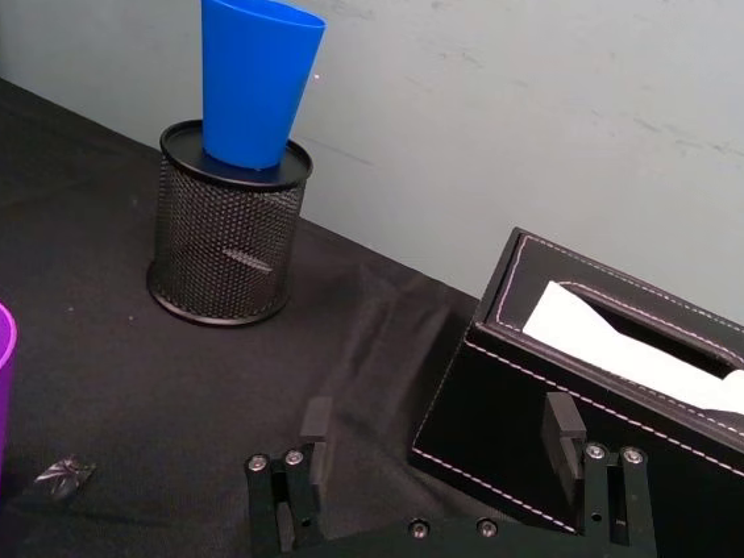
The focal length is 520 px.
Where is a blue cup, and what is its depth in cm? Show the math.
Pixel: (260, 41)
Opposite edges: (202, 65), (300, 97)
Apparent size = √((300 − 202)² + (97 − 65)²) = 103 px
True size ≈ 5.0 cm
Depth = focal length × true size / apparent size = 520 × 5.0 / 103 = 25.2 cm
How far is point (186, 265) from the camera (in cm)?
29.2
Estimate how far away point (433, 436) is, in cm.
25.4
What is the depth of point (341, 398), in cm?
29.2
